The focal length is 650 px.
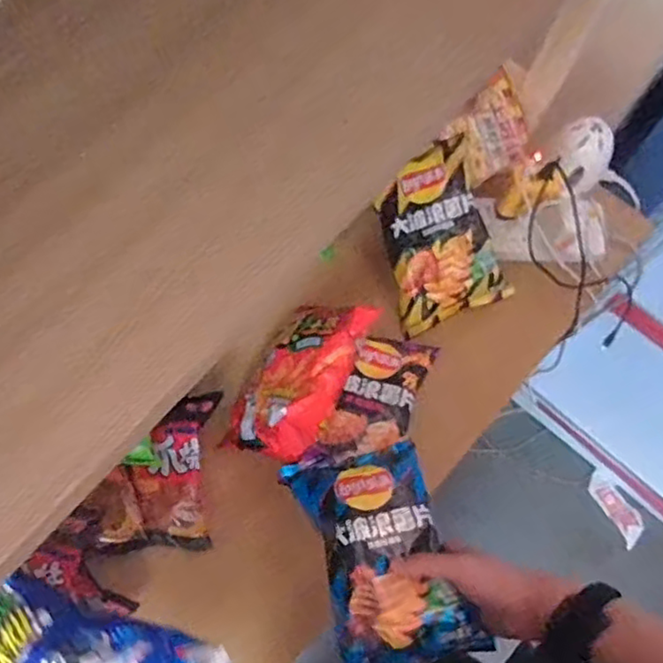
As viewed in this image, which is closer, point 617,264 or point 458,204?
point 458,204

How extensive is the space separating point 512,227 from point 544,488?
90.2 centimetres

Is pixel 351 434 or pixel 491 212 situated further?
pixel 491 212

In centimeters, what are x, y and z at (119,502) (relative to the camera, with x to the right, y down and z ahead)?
(-22.6, 18.5, 65.4)

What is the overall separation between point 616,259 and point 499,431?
74.3cm

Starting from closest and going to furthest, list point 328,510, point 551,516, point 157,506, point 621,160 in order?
point 328,510 < point 157,506 < point 621,160 < point 551,516

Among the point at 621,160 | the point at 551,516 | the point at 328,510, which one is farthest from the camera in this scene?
the point at 551,516

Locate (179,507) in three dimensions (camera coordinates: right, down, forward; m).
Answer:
(-0.163, 0.192, 0.663)

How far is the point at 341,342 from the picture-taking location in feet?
2.229

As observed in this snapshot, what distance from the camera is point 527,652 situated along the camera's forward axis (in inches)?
20.08

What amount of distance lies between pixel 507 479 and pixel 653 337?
1.777ft

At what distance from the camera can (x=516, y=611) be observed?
0.511 metres

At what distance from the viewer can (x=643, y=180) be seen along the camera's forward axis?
139.5 centimetres

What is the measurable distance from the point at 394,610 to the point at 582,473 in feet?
3.684

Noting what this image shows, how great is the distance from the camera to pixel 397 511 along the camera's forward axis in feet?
1.898

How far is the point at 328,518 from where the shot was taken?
0.570 m

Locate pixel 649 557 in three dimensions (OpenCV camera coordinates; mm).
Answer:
(711, 522, 1465)

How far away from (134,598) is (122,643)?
0.179 metres

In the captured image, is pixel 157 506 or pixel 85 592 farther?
pixel 157 506

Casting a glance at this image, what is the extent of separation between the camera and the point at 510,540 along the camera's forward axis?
158.1cm

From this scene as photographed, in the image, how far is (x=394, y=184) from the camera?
807 millimetres

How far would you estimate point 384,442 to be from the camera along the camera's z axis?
0.692m

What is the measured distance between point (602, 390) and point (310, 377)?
907mm
